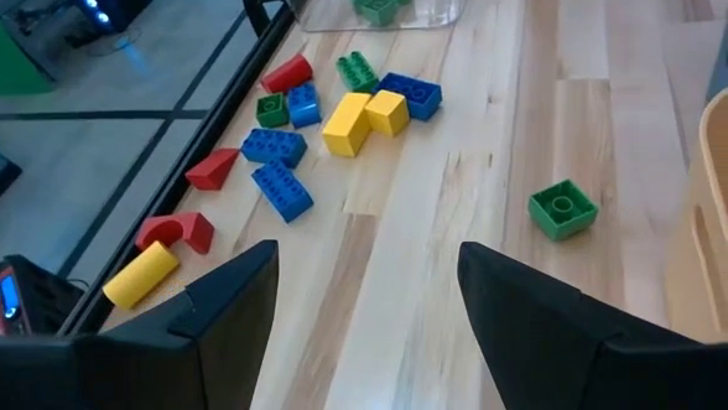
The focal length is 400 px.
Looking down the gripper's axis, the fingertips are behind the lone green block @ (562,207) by 17 cm.
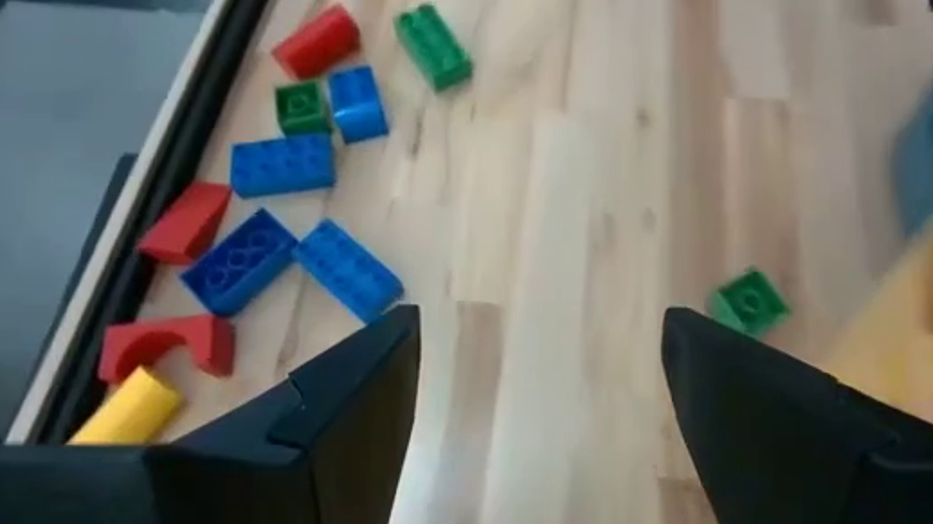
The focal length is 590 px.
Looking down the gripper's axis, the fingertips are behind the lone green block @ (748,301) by 20 cm.
